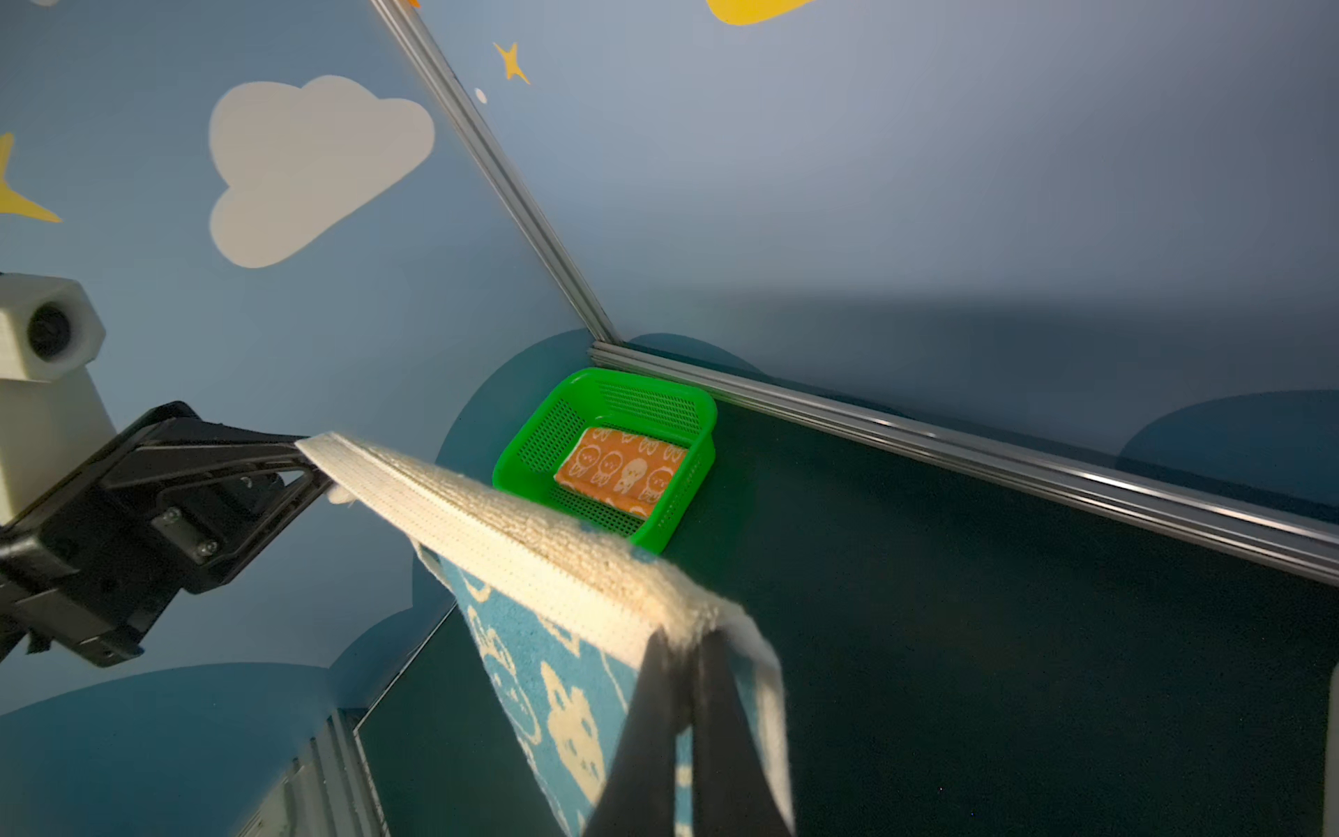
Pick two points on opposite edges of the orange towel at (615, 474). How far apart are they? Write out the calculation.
Real size: about 12.5 cm
Edge pixels: (604, 503), (632, 434)
Size in the image = sqrt((632 - 604)^2 + (503 - 434)^2) = 74 px
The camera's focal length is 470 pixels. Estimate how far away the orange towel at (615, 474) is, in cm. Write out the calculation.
Distance from the camera = focal length * real size / size in the image = 470 * 12.5 / 74 = 79.4 cm
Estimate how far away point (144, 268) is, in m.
0.525
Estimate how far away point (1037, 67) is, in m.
0.289
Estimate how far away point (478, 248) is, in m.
0.772
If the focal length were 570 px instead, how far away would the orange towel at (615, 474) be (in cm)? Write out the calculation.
Distance from the camera = focal length * real size / size in the image = 570 * 12.5 / 74 = 96.3 cm
